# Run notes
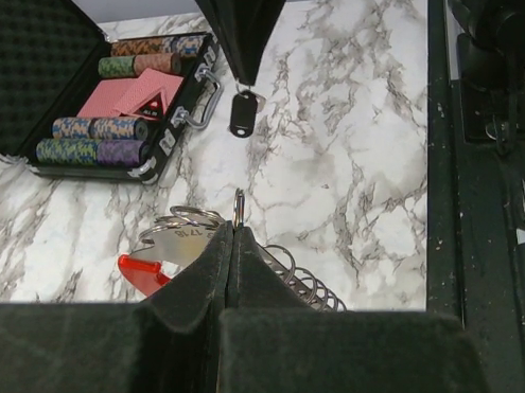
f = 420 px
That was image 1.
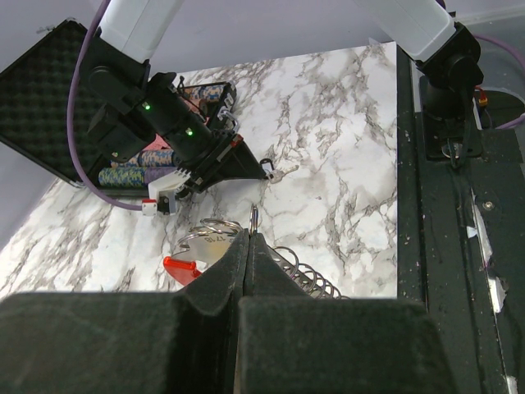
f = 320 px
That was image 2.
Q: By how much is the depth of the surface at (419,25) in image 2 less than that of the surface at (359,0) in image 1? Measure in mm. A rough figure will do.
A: 325 millimetres
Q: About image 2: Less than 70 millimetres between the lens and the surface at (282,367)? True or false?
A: true
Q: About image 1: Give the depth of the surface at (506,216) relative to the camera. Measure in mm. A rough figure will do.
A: 405 millimetres
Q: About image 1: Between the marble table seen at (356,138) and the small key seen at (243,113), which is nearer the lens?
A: the small key
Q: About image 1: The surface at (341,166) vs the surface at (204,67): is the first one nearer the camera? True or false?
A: true
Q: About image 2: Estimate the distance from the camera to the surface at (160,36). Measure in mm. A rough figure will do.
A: 337 millimetres
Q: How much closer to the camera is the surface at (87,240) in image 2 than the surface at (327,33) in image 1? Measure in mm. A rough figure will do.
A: 93 millimetres
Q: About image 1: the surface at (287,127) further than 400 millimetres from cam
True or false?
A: true
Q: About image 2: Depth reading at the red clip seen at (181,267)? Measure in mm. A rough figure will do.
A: 186 millimetres
